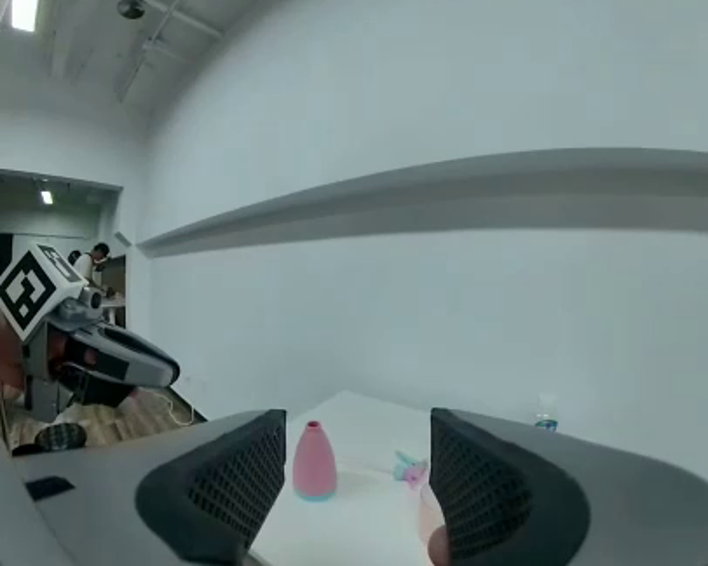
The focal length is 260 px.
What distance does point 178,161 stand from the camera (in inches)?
70.28

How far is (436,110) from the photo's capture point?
0.67 meters

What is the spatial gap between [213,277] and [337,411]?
133.6 cm

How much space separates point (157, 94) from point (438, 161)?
139.90 inches

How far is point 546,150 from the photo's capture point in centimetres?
51.5

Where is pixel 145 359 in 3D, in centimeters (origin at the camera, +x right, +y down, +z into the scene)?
(-20.1, 7.3, 21.1)

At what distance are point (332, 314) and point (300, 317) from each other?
0.18m

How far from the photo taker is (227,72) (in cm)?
141.4

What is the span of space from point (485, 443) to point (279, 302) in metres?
1.27

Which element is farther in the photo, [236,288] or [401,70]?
[236,288]

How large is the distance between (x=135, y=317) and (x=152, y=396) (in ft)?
3.45

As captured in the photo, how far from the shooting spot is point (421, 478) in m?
0.47

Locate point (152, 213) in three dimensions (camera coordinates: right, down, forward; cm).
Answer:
(-195.5, -67.9, 216.6)

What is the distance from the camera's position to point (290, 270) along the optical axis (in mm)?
1223

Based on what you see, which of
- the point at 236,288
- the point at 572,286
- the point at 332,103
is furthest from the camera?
the point at 236,288

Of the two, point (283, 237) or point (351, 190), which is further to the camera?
point (283, 237)

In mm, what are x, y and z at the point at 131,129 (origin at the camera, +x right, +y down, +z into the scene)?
(-2765, -1908, 2436)

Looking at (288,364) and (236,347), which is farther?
(236,347)

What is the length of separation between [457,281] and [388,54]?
82.5 centimetres

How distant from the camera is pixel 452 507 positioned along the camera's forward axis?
0.07 metres

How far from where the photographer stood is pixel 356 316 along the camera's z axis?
1005 mm

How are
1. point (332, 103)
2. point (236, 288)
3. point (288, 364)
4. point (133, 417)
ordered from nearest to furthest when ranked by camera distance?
point (332, 103) < point (288, 364) < point (236, 288) < point (133, 417)

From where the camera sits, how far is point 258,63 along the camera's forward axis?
1196 mm
